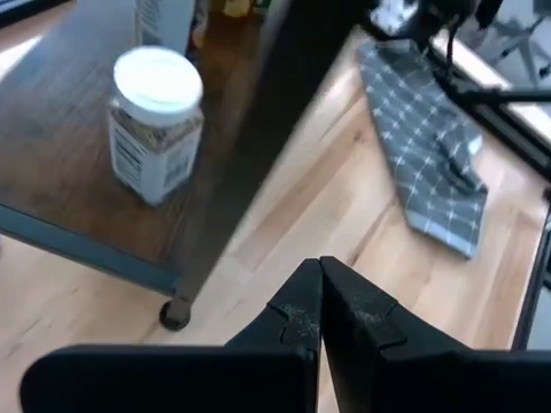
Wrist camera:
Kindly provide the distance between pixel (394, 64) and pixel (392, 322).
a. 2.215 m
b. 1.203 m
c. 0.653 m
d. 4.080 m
c.
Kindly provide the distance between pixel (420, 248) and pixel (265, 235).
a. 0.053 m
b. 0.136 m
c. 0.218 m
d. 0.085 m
c.
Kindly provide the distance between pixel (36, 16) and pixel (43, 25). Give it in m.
0.017 m
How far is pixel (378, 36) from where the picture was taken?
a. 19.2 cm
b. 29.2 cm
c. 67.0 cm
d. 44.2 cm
c.
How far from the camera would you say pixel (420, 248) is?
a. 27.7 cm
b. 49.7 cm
b.
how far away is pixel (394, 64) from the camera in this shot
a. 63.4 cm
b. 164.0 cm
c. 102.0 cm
a.
